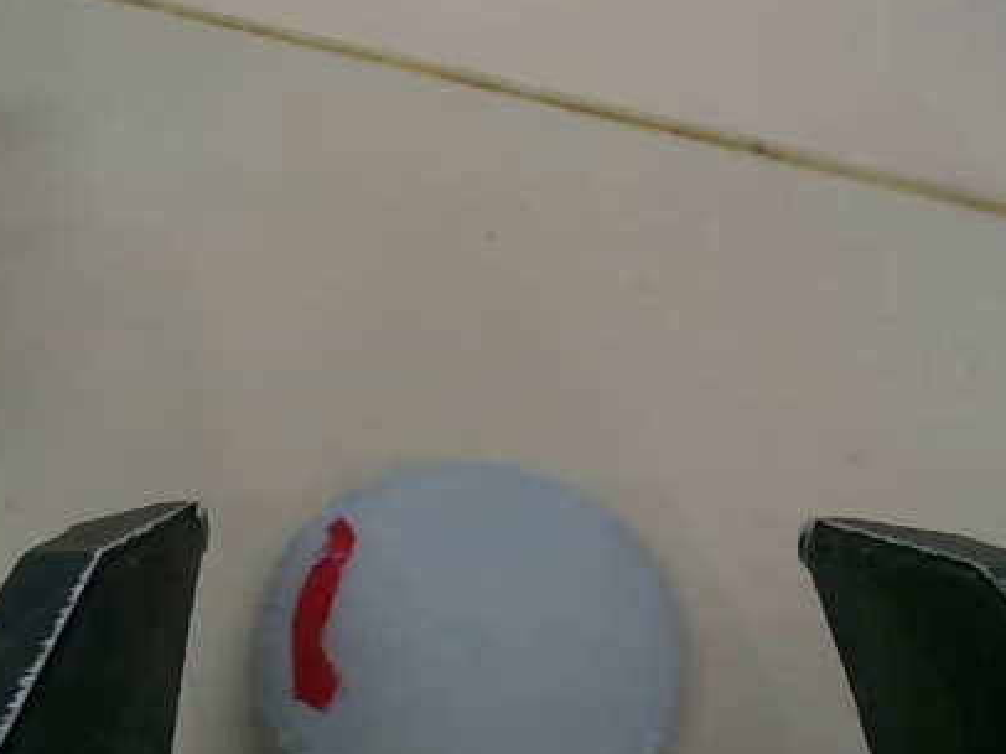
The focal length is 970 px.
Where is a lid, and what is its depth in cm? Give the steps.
Location: (472, 663)
Opposite edges: (253, 672), (682, 672)
Span in pixels = 682 - 253 = 429 px
Real span ~ 5.2 cm
Depth = focal length * real span / span in pixels = 970 * 5.2 / 429 = 11.8 cm
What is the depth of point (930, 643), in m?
0.080
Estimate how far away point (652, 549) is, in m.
0.137
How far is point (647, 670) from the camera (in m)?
0.116
